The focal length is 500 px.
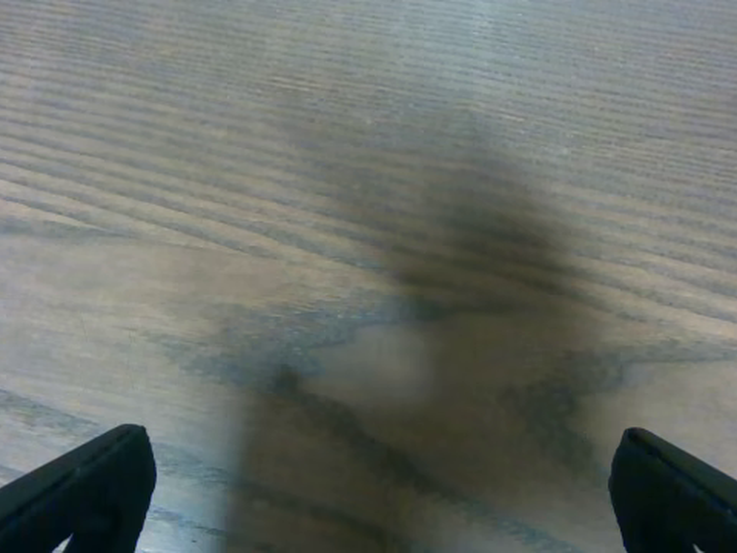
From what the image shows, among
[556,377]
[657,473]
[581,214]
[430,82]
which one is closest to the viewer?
[657,473]

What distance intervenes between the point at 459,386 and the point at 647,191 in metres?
0.105

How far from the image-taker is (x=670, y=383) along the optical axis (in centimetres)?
16.1

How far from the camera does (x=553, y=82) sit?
8.12 inches

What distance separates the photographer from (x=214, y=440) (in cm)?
16.0

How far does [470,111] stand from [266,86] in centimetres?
8.5

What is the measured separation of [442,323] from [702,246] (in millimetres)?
100

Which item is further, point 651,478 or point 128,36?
point 128,36

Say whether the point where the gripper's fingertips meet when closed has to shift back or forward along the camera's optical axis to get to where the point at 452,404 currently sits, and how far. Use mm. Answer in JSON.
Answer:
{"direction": "forward", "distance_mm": 66}

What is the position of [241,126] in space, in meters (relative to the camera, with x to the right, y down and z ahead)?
(-0.051, -0.061, 0.202)

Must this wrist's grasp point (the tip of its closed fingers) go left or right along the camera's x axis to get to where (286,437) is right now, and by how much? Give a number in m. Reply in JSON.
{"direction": "left", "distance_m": 0.027}

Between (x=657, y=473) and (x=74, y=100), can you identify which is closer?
(x=657, y=473)

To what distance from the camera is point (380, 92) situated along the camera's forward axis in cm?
20.6

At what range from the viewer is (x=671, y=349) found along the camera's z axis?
0.542 ft

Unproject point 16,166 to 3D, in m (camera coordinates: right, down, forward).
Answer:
(-0.140, -0.044, 0.200)

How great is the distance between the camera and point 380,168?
7.62 inches

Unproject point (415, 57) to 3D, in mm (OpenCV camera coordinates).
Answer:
(20, -94, 212)

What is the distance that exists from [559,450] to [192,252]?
0.468ft

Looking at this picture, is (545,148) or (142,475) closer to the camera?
(142,475)

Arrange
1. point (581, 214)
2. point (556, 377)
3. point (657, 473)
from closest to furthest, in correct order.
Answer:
point (657, 473), point (556, 377), point (581, 214)

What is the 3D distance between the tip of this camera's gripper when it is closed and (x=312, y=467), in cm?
6.9

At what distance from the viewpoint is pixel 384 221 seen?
185mm

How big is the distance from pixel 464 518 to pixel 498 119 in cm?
14.8

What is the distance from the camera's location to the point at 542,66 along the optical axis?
8.23 inches

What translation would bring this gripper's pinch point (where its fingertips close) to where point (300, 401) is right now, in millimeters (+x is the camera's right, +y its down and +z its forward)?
(-23, 7, 68)

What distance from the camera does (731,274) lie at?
0.174m

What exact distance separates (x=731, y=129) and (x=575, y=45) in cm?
7.2
